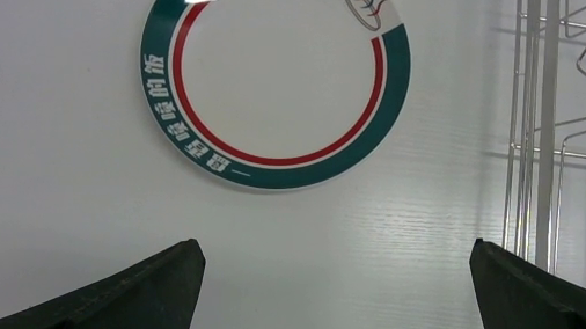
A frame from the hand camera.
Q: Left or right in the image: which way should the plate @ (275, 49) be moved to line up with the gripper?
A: right
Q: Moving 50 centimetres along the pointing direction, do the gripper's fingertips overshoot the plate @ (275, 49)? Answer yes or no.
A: yes
